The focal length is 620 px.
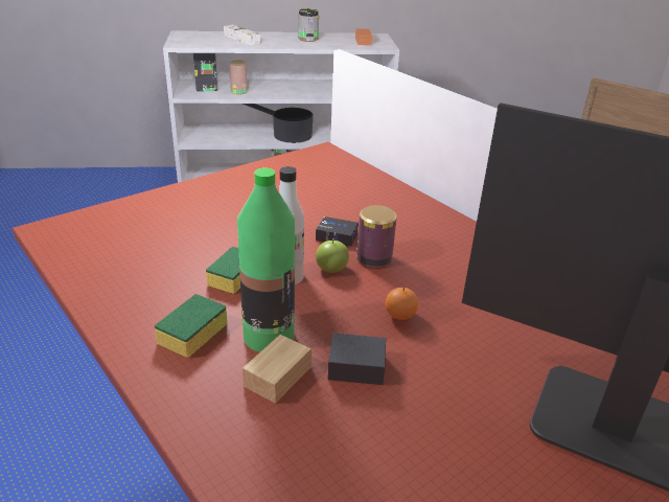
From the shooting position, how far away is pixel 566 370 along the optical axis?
40.22 inches

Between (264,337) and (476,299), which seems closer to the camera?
(476,299)

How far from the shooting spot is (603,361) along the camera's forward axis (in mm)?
1059

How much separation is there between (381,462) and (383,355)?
0.181 m

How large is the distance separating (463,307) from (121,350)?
0.612 meters

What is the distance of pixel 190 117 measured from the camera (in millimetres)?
2761

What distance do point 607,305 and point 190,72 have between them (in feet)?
7.276

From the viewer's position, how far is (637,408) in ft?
2.852

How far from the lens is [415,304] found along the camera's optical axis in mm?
1108

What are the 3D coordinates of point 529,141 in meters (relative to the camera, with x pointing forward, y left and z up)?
(0.797, -0.249, 0.139)

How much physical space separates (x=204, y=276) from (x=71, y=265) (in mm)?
268

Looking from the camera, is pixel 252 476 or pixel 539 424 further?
pixel 539 424

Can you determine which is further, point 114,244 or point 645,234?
point 114,244

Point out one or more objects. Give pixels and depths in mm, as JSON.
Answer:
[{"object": "sponge", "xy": [225, 272], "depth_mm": 1172}, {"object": "block", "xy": [277, 368], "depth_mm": 958}, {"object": "can", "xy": [376, 236], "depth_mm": 1225}, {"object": "box", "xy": [337, 230], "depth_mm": 1333}]

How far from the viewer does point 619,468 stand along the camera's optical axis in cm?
86.4

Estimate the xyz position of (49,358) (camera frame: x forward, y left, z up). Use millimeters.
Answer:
(2352, 1072, -403)

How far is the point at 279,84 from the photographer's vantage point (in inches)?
104.41

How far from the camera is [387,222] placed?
1.214 metres
